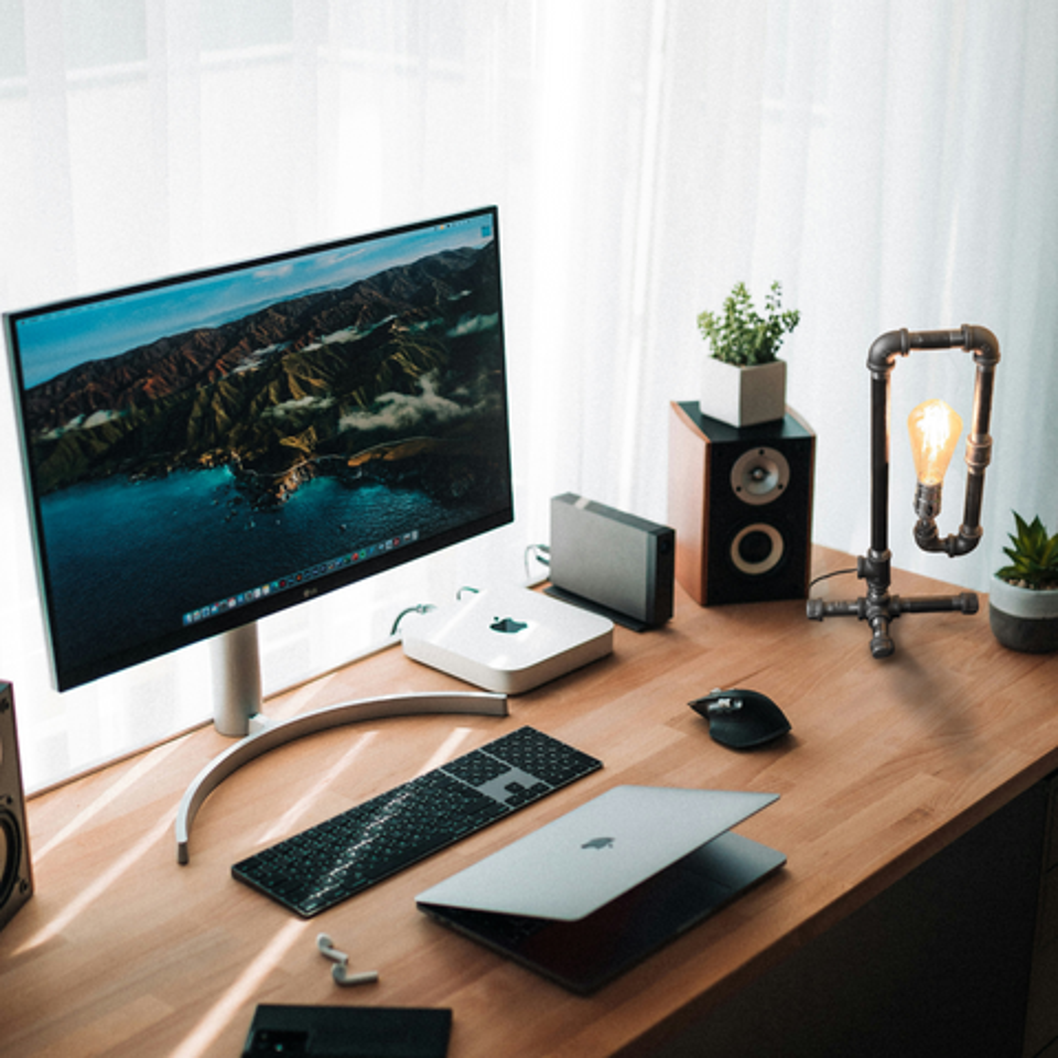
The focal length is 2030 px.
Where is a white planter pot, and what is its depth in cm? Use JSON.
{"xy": [743, 393], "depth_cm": 252.0}
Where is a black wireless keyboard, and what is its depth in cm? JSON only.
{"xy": [413, 821], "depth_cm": 205.6}
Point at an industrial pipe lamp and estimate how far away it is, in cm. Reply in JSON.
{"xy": [929, 472], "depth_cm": 243.1}
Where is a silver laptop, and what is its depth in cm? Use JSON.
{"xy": [607, 880], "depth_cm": 186.0}
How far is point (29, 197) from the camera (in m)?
2.398
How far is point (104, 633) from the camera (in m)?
1.981
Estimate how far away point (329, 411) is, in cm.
214.0
